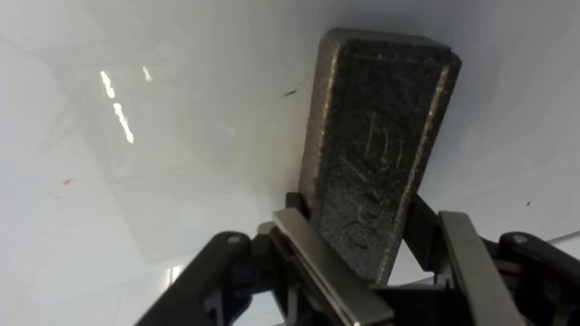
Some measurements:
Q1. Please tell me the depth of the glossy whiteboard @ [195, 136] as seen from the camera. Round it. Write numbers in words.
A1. Fifteen centimetres.

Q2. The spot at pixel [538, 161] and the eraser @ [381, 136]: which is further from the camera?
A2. The spot at pixel [538, 161].

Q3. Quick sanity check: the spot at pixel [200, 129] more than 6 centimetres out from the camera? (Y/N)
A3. Y.

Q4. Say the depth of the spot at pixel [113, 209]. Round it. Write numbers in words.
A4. Sixteen centimetres.

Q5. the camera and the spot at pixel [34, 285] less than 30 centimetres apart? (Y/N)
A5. Y.

